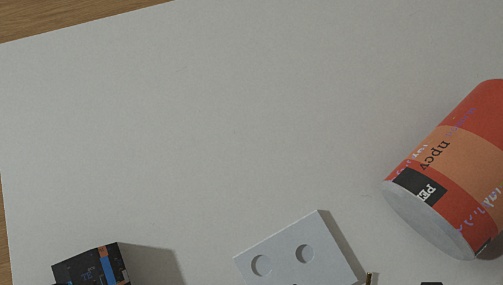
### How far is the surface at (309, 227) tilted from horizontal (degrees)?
0

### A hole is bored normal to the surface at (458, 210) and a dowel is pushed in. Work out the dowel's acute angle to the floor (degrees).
89

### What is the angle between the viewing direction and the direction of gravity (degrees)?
9

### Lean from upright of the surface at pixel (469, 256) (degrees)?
25

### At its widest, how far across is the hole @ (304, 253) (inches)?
0.6

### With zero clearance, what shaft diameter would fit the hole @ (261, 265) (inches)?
0.7

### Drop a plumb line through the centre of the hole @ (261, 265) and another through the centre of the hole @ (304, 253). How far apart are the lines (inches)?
1.4

